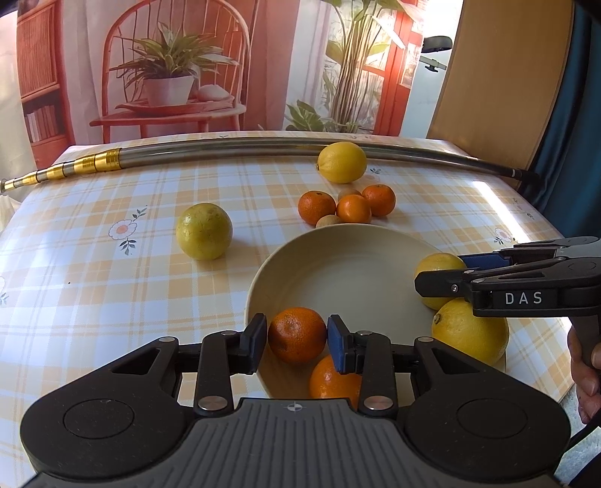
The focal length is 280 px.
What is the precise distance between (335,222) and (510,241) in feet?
0.917

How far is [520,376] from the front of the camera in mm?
170

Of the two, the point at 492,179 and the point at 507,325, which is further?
the point at 492,179

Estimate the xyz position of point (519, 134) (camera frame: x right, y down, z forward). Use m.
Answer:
(0.589, -0.314, 0.509)

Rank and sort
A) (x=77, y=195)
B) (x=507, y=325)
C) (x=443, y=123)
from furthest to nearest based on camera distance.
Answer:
(x=443, y=123), (x=77, y=195), (x=507, y=325)

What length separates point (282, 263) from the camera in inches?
8.06

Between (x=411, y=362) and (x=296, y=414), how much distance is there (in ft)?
0.173

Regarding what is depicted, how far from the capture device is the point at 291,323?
0.145 meters

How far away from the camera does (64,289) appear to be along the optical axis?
0.590ft

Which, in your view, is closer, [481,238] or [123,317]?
[123,317]

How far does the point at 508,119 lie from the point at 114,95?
105.0 centimetres

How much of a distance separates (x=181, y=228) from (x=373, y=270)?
6.39 inches

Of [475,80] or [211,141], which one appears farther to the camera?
[475,80]

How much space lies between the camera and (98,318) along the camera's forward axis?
17.1cm

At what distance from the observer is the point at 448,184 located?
407 mm

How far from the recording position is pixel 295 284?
0.209 m

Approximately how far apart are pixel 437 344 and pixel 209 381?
0.078m

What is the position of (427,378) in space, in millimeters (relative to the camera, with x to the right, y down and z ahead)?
(39, 36, 70)

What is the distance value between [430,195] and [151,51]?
0.723 meters

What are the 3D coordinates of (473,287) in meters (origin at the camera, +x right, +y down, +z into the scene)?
(0.094, 0.018, 0.126)

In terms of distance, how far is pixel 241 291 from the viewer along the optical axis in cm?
21.1

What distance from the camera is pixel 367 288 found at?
8.76 inches

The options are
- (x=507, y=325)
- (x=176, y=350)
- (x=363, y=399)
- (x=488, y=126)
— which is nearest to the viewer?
(x=363, y=399)
